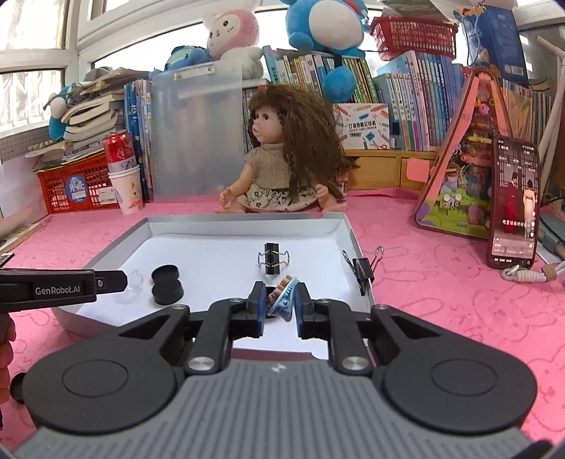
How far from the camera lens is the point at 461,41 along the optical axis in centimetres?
45.6

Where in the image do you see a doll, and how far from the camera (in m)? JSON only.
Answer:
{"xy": [282, 159], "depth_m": 0.445}

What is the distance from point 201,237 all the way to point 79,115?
0.507 metres

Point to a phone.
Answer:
(513, 201)

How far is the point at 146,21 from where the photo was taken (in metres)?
0.578

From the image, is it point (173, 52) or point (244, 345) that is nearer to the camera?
point (244, 345)

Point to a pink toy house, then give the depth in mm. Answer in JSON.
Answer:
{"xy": [469, 151], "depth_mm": 294}

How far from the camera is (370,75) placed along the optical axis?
0.504m

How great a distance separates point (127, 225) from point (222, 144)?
0.259 m

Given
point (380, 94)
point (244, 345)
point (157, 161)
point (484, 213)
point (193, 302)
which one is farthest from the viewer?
point (157, 161)

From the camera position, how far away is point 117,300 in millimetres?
242

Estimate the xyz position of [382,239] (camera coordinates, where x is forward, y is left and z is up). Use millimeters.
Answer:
(345, -143, -21)

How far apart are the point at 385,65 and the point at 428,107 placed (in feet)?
0.512

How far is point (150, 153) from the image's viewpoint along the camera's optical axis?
0.549 m

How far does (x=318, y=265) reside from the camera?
11.58 inches

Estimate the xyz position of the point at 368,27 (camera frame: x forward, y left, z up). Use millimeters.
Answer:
(512, -231, 511)

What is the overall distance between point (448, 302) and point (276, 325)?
0.171 meters

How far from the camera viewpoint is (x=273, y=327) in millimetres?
211

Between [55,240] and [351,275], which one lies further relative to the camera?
[55,240]

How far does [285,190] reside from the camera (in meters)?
0.462
